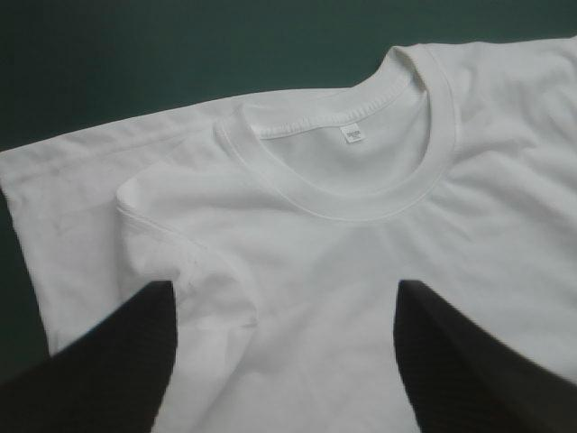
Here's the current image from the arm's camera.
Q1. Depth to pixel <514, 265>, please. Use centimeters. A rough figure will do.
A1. I'd say 34 cm.

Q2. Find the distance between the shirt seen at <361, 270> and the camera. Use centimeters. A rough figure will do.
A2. 32 cm.

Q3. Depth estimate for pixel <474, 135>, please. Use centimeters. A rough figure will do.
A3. About 36 cm from the camera.

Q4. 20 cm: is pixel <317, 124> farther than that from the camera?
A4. Yep.

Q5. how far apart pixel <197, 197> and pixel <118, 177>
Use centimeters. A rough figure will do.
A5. The distance is about 6 cm.

